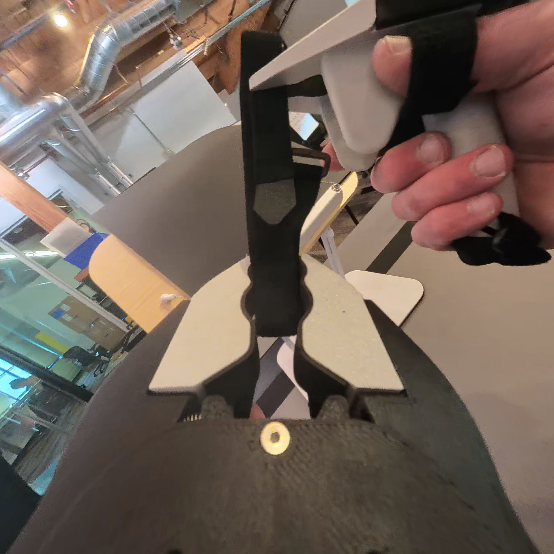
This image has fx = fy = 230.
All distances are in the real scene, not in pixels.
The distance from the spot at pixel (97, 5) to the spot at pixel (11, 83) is 4.6 ft.
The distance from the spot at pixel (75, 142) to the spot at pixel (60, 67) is 2.8 ft.
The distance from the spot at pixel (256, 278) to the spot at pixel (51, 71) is 14.6 ft.
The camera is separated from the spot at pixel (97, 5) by 9.0 ft.
